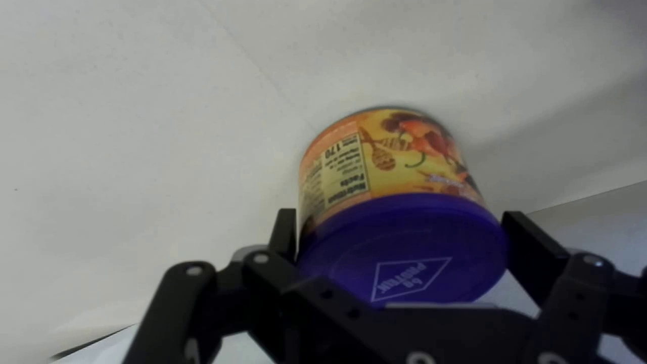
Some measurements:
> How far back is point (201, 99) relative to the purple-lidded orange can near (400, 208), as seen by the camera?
4.0 centimeters
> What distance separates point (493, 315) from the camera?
9.3 centimeters
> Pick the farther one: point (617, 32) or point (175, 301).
Point (617, 32)
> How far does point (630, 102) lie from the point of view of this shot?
17.4 centimeters
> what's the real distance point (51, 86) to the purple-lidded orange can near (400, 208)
15.8 centimeters
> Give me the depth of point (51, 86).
16.3 centimeters
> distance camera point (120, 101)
16.9 centimeters
